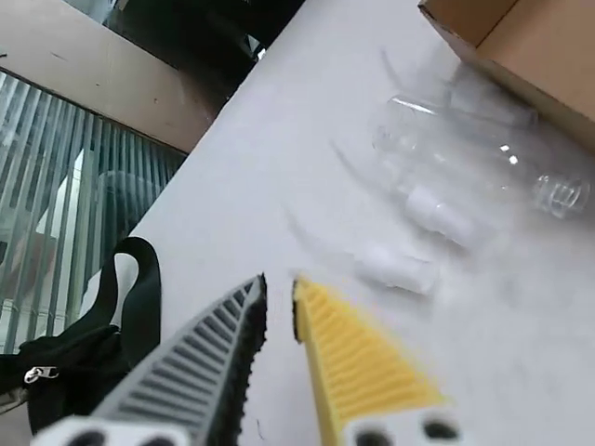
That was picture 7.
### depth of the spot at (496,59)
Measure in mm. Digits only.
239

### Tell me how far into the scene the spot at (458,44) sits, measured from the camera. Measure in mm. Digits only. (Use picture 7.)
225

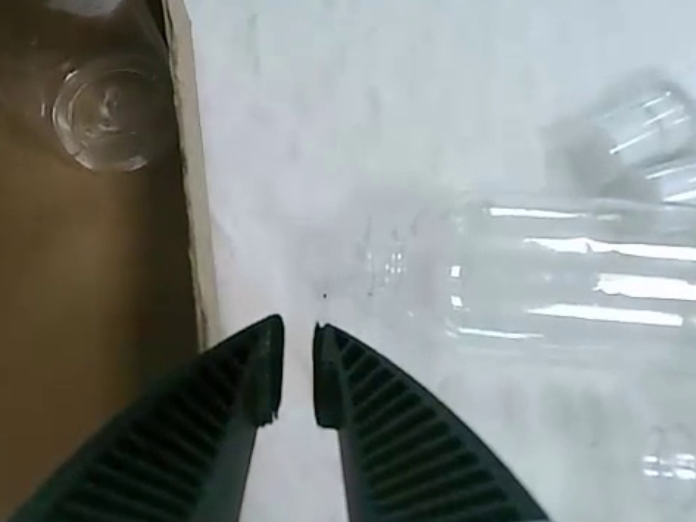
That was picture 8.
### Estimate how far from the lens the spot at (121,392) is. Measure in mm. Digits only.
183

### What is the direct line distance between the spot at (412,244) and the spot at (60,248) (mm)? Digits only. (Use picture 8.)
104

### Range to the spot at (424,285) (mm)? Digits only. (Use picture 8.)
190

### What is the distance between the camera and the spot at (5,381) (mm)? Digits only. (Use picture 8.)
183

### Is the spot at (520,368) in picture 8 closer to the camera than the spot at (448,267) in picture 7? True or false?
True

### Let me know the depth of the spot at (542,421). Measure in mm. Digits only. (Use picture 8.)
179

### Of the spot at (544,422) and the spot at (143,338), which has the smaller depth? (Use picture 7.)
spot at (544,422)

